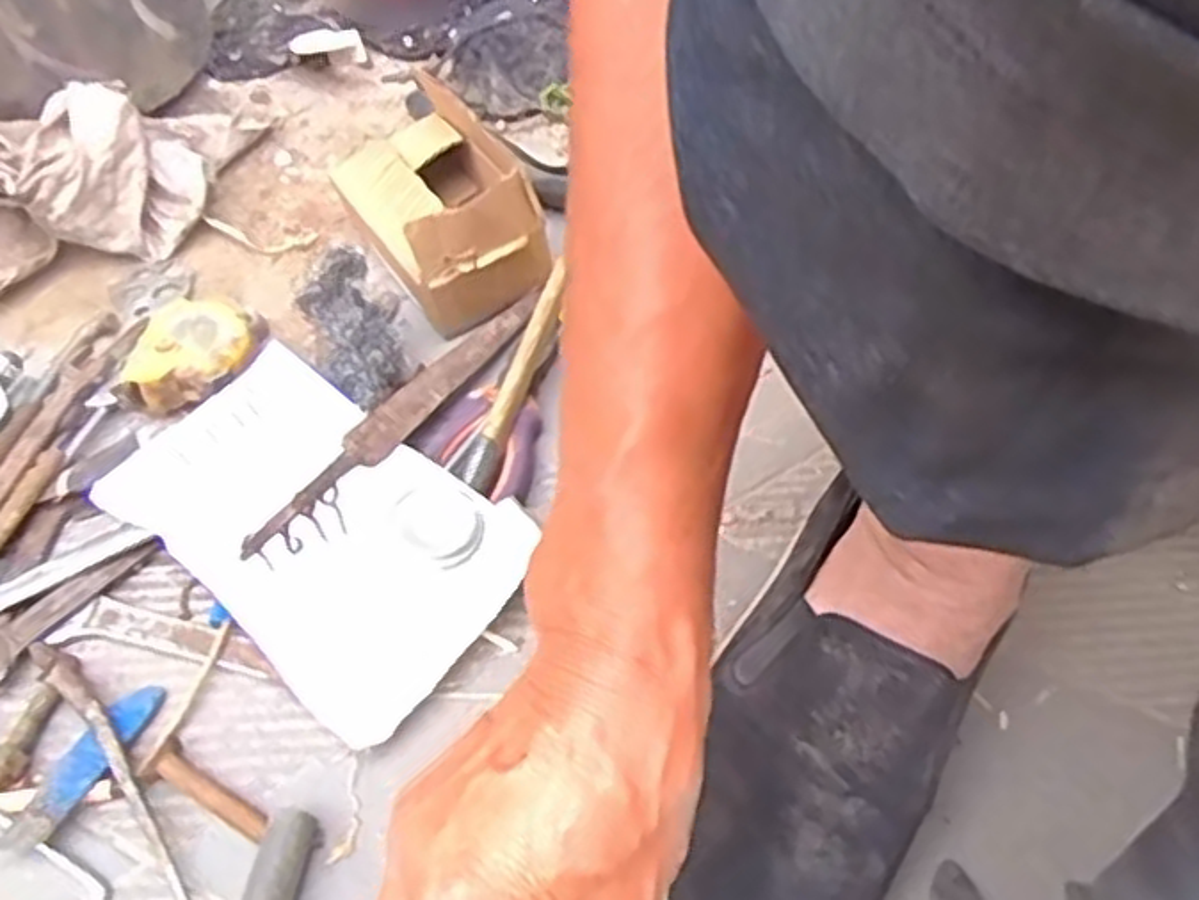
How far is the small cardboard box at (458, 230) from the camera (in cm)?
61.6
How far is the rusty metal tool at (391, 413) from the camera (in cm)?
54.0
